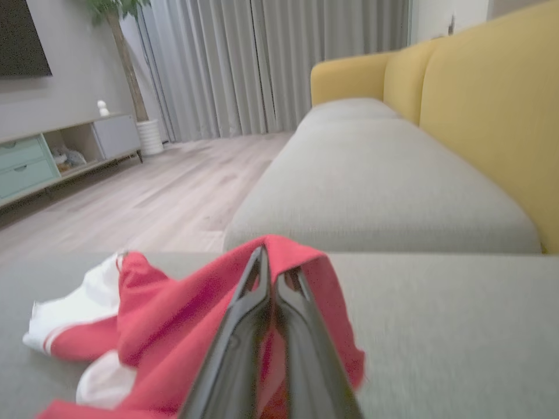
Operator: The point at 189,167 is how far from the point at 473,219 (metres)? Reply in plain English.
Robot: 2.27 meters
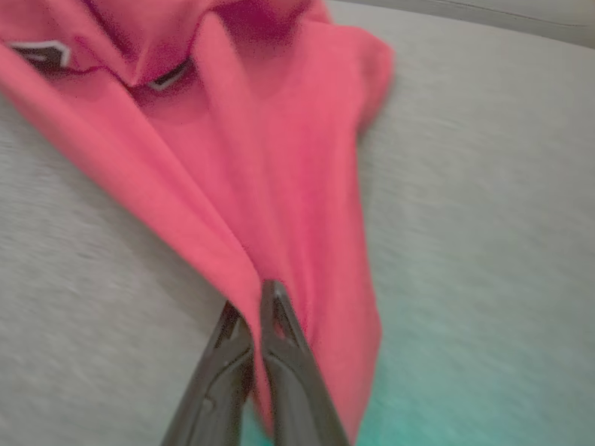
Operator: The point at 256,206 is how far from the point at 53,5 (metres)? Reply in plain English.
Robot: 0.12 meters
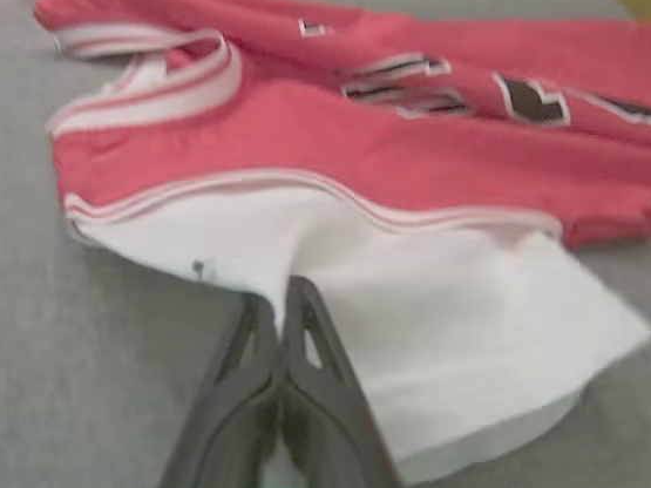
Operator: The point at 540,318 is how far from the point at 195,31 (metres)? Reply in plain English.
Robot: 0.21 meters
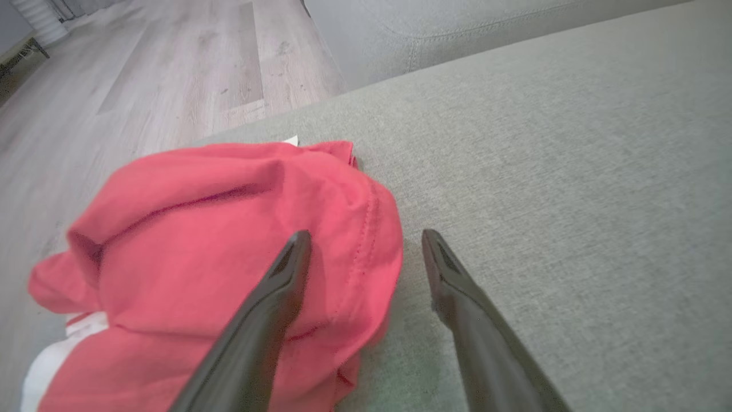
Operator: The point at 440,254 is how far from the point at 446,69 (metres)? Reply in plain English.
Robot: 0.22 meters
